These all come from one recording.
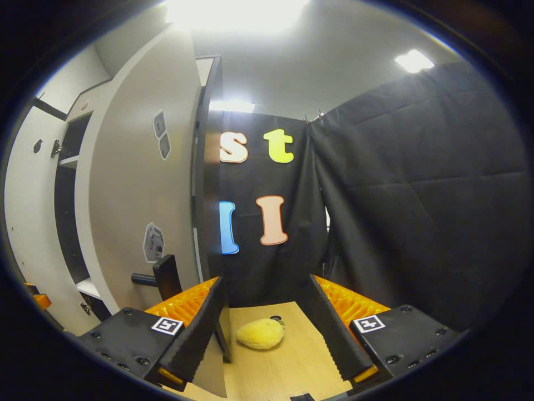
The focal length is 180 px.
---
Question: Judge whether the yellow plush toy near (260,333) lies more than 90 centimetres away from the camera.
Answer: Nope.

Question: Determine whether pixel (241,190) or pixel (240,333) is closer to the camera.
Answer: Pixel (240,333).

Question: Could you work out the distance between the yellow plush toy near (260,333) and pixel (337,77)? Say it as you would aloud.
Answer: Two hundred six centimetres.

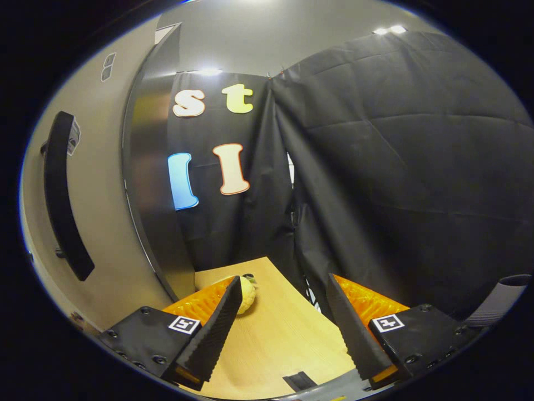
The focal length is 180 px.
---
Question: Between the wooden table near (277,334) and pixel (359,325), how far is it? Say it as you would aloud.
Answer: Fifty-three centimetres.

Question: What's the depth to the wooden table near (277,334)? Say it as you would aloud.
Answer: Forty centimetres.

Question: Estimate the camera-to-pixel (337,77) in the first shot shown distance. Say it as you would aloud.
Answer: One hundred fifteen centimetres.

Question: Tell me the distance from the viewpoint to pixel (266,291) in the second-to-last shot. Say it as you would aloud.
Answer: Ninety centimetres.

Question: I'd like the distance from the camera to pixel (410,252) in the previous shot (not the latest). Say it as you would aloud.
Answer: Forty-nine centimetres.

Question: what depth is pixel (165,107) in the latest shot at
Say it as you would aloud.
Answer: Forty-two centimetres.

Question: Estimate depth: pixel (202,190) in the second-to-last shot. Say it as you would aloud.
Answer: Twenty-eight centimetres.

